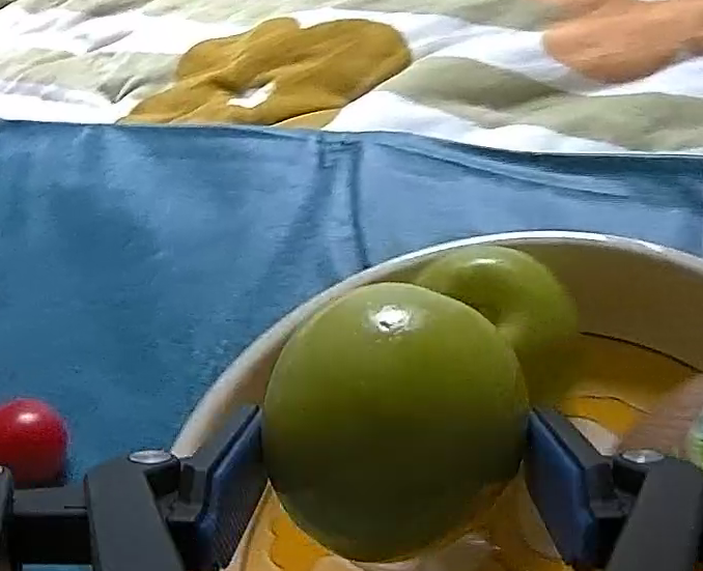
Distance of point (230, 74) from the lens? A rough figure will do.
77 cm.
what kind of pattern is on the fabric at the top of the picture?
it has wavy green and white stripes with big flower-like shapes in mustard and orange.
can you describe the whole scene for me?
a black gripper holds a shiny green fruit above a light-rimmed bowl with an orange design inside, where another green fruit is sitting. the bowl is on a blue cloth, with a small round red object off to the left. a patterned quilted fabric lies across the back.
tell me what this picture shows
a gripper is holding a round green fruit over a bowl that has another green fruit in it.
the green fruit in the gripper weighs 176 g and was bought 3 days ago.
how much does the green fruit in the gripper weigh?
176 g
